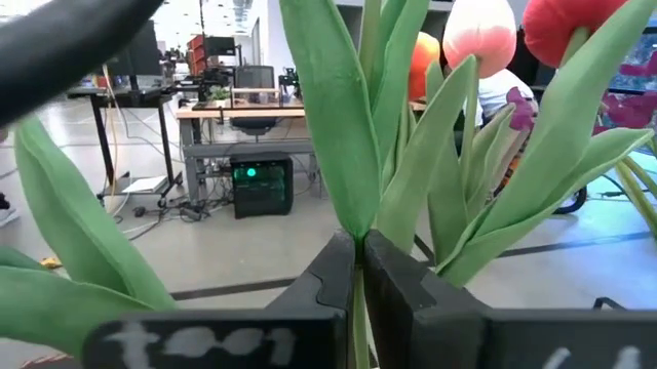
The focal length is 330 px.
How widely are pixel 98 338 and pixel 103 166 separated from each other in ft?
13.225

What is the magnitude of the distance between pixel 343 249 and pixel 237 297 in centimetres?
197.8

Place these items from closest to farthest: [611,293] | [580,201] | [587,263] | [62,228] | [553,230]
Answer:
1. [62,228]
2. [611,293]
3. [587,263]
4. [553,230]
5. [580,201]

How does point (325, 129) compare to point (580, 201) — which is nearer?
point (325, 129)

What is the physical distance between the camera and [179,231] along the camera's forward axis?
2562mm

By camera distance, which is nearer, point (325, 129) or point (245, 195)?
point (325, 129)

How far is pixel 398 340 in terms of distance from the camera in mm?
67

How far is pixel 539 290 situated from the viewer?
2.010 meters

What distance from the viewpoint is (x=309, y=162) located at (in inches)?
132.99

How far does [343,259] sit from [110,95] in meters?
3.185

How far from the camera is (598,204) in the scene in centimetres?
327.9

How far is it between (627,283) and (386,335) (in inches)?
111.37

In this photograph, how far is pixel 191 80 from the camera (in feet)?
10.187

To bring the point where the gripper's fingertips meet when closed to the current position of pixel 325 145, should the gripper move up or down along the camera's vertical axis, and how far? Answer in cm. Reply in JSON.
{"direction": "up", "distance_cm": 3.2}

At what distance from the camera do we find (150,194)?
9.786 ft

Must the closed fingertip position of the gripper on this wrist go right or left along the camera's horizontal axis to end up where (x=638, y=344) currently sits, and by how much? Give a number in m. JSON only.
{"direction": "right", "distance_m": 0.024}

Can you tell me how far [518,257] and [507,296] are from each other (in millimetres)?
513

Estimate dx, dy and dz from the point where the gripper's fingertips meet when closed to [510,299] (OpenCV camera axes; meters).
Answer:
(1.038, 0.633, 1.811)

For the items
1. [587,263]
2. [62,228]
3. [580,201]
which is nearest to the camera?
[62,228]

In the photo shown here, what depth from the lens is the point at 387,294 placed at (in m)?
0.074

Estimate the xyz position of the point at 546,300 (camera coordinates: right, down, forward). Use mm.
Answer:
(1260, 660, 1921)

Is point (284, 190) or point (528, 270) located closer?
point (528, 270)

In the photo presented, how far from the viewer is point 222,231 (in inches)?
101.62

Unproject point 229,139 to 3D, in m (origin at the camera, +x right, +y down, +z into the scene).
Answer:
(-0.962, -0.458, 3.153)

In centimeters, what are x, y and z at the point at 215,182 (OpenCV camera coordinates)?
(-108.8, -4.8, 312.5)

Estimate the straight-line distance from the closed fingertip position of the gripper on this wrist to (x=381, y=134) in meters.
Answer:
0.037

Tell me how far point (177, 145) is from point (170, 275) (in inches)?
63.95
